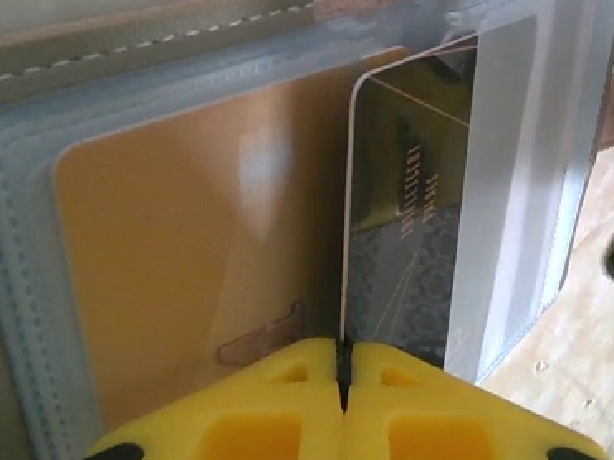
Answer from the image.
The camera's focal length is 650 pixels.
With respect to the dark card marked VIP at <401, 217>, is the gold card at <184, 234> on the right or the left as seen in the photo?
(A) left
(B) right
A
Looking at this image, if the gripper moves 31 mm forward, will the fingertips stop short of the dark card marked VIP at <401, 217>?
(A) Yes
(B) No
B
